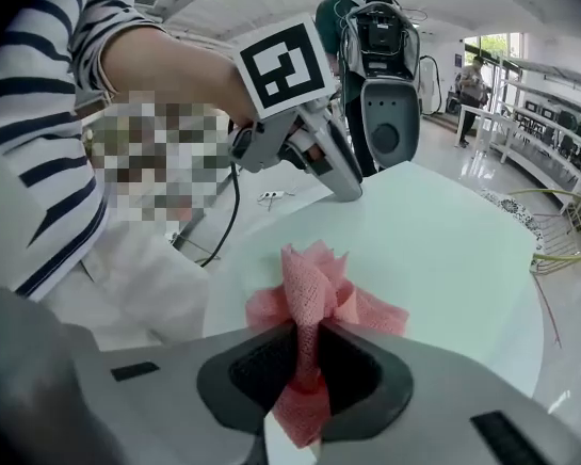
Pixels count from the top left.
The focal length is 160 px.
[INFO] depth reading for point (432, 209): 6 inches
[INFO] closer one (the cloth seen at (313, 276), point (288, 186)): The cloth seen at (313, 276)
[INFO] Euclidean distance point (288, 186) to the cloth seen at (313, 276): 71 inches
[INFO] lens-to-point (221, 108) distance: 6 inches
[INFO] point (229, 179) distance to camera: 98 inches
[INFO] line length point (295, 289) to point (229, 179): 107 inches
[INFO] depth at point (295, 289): 4 inches
